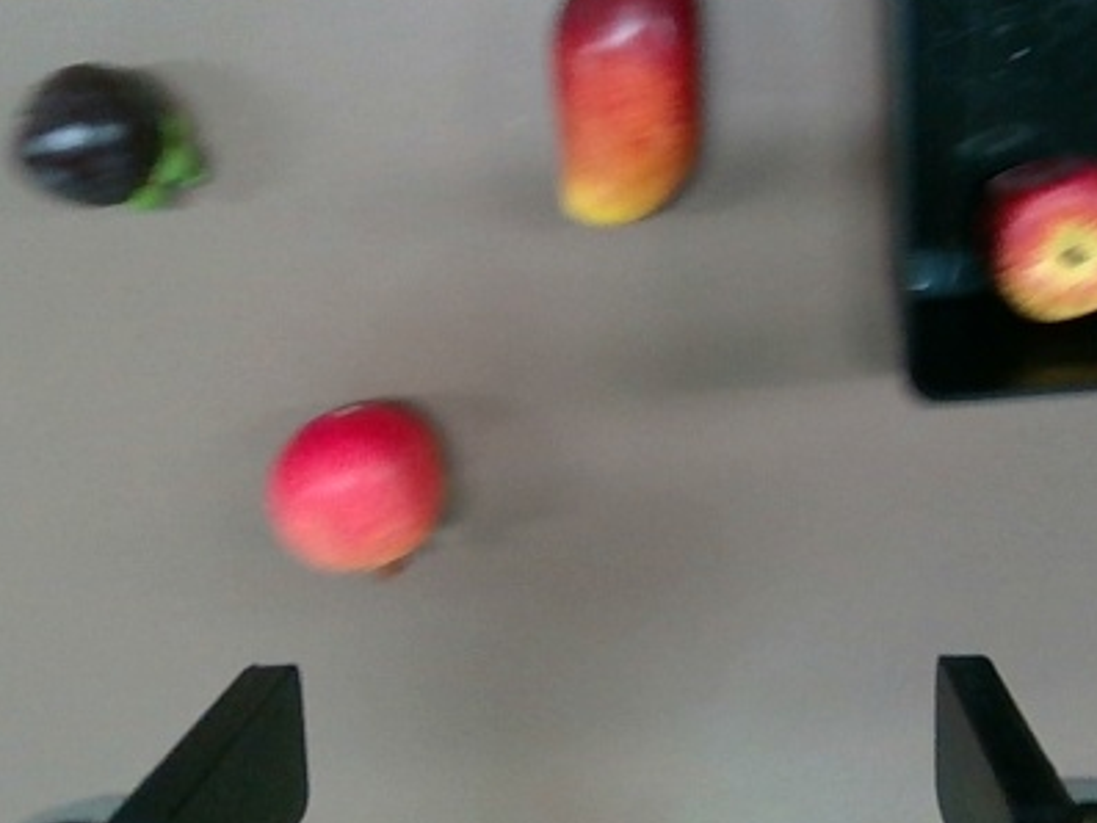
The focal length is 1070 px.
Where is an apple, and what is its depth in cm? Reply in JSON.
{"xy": [1067, 238], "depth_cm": 44.6}
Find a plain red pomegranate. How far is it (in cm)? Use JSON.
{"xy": [355, 484], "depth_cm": 49.0}
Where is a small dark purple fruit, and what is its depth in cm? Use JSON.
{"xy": [98, 136], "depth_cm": 44.8}
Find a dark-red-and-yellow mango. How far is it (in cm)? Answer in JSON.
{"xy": [625, 117], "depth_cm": 44.0}
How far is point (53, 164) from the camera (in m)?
0.448
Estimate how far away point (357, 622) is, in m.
0.584
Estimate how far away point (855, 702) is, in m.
0.598
